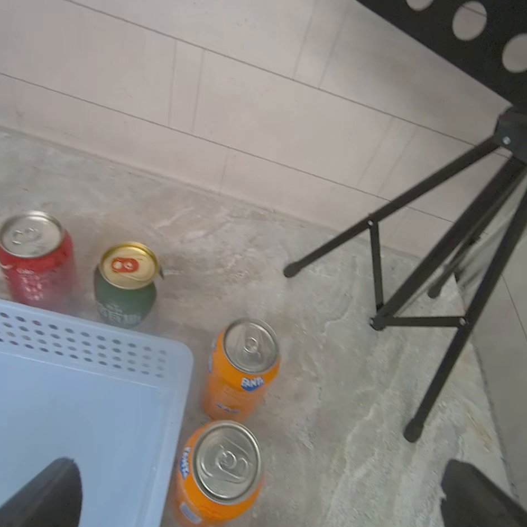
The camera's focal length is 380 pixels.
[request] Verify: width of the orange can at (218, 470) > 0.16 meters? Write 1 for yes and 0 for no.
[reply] 0
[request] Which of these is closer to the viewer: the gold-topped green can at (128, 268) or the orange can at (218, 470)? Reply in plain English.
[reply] Comparing the gold-topped green can at (128, 268) with the orange can at (218, 470), the nearer to the camera is the orange can.
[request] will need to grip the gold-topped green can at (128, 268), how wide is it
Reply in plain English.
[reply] A gripper closing on the gold-topped green can at (128, 268) needs an opening of about 0.058 meters.
